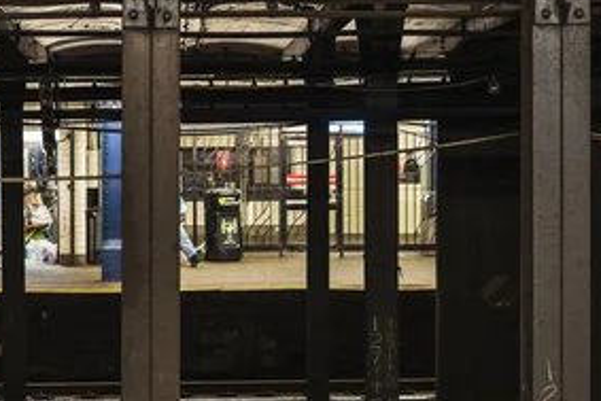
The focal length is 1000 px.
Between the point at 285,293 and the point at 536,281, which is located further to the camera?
the point at 285,293

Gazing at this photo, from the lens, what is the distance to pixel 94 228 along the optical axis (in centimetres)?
1631

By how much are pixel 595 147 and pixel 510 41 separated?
1287 millimetres

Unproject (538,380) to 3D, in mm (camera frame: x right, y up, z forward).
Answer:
(708, -541, 3091)

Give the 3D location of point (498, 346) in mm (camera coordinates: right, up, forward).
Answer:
(1523, -1139, 7980)

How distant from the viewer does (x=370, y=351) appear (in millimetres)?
5506

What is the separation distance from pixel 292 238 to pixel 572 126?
15.5 meters

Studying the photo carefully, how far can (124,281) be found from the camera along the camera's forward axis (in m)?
2.99

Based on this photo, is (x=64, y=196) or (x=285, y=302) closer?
(x=285, y=302)

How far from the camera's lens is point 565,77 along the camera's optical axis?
3065 mm

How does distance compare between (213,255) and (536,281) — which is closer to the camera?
(536,281)

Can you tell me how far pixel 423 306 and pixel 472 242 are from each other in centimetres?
270

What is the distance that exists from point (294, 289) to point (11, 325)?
14.0ft

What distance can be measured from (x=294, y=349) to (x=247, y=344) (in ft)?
1.61

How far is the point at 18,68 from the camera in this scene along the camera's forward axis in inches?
226

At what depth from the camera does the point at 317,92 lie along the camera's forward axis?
6420 mm

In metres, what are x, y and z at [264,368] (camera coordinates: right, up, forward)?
(-0.38, -1.75, 10.45)

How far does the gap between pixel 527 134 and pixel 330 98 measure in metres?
3.35

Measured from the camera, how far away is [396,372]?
543 centimetres

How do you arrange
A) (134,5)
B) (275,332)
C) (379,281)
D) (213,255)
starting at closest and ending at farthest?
(134,5), (379,281), (275,332), (213,255)

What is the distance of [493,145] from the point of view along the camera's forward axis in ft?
25.5

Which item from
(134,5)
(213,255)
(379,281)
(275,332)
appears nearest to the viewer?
(134,5)

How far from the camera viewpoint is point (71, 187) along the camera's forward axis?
16.0 metres
